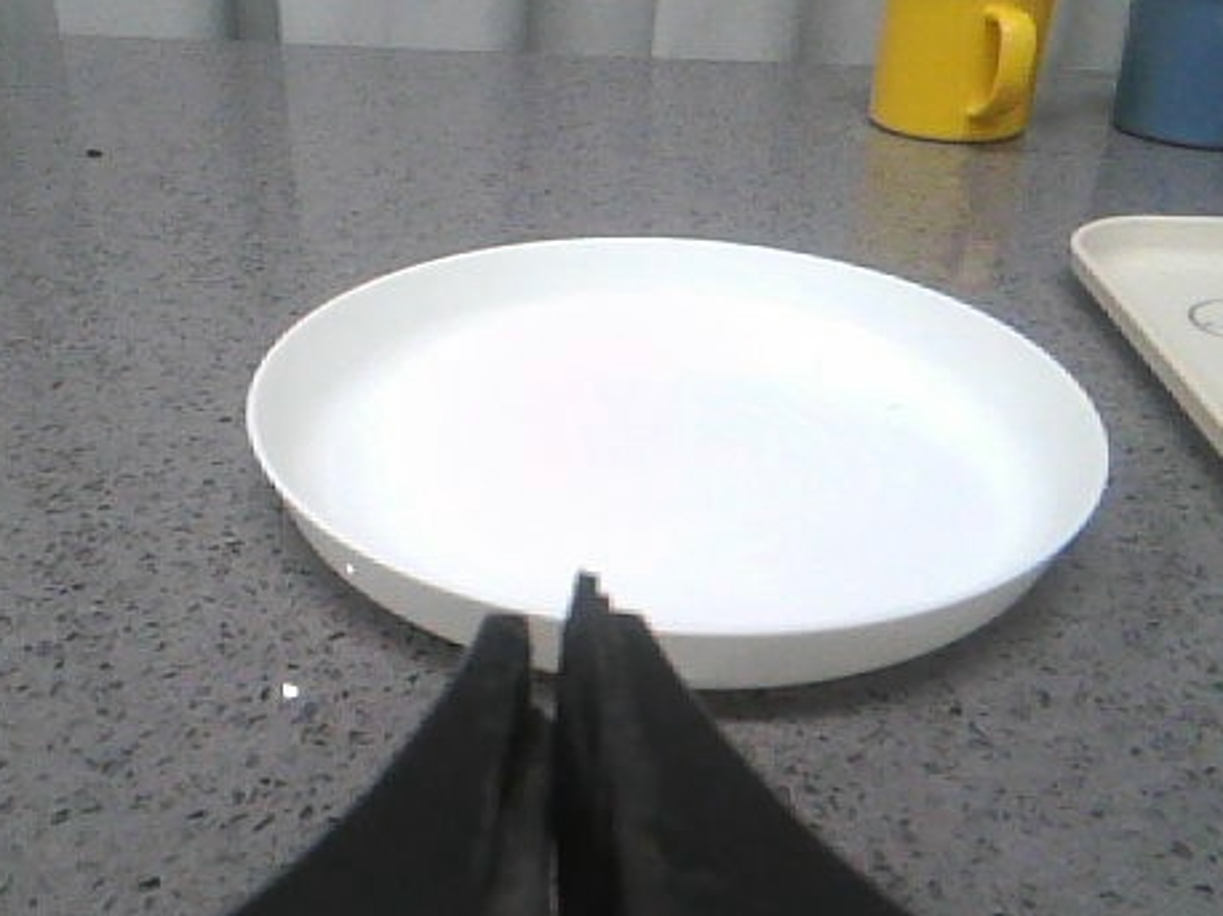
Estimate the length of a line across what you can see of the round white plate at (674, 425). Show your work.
Actual size ≈ 16.9 cm
Opposite edges: (246, 405), (1093, 514)
Size in pixels = √((1093 − 246)² + (514 − 405)²) = 854 px
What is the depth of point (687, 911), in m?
0.071
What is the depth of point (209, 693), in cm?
22.5
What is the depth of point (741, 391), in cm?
33.3
